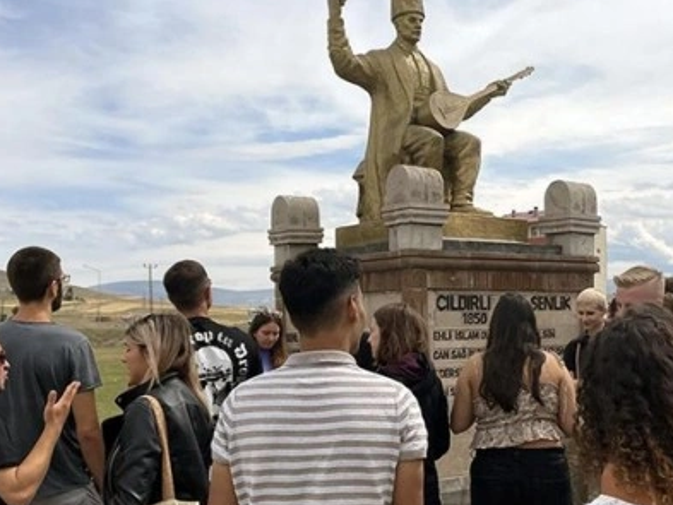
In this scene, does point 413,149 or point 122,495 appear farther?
point 413,149

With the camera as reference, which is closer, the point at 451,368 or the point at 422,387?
the point at 422,387

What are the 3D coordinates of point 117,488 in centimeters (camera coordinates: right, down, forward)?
(-79, 86, 353)

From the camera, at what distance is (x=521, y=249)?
939 centimetres

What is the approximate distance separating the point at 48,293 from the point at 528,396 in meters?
2.27

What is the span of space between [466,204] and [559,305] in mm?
1407

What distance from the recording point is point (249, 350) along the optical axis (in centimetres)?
499

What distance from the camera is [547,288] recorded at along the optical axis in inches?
369

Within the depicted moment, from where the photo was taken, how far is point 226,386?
191 inches

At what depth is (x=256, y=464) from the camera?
2.62 metres

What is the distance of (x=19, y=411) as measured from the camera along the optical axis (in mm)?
4351

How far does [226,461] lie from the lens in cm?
270

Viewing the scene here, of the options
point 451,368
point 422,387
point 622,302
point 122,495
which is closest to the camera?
point 122,495

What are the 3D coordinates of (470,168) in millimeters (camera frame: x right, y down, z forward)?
(1395, -878, 9838)

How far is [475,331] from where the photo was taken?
8.78m

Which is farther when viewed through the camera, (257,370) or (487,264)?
(487,264)

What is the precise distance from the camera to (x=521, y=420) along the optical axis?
443cm

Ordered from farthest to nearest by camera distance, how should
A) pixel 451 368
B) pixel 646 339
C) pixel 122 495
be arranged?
1. pixel 451 368
2. pixel 122 495
3. pixel 646 339

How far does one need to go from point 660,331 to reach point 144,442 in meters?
2.00

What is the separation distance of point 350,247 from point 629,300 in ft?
15.9

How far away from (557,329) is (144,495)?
661 centimetres

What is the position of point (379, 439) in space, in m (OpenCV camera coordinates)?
(0.12, 0.51, 2.57)

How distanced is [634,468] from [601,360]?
0.94 ft
